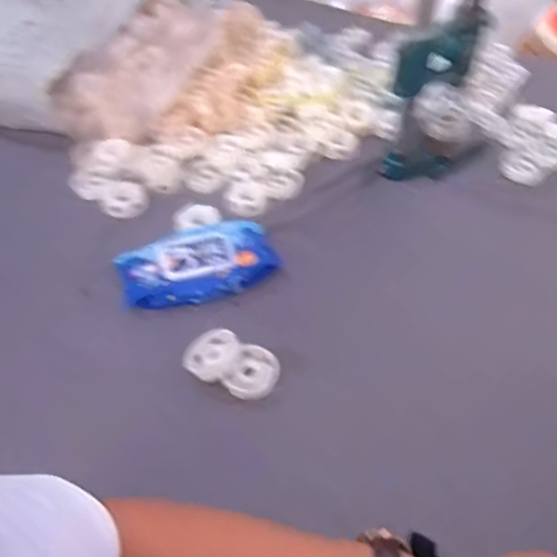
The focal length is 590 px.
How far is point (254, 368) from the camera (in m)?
0.676
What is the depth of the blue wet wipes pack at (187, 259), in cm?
78.4
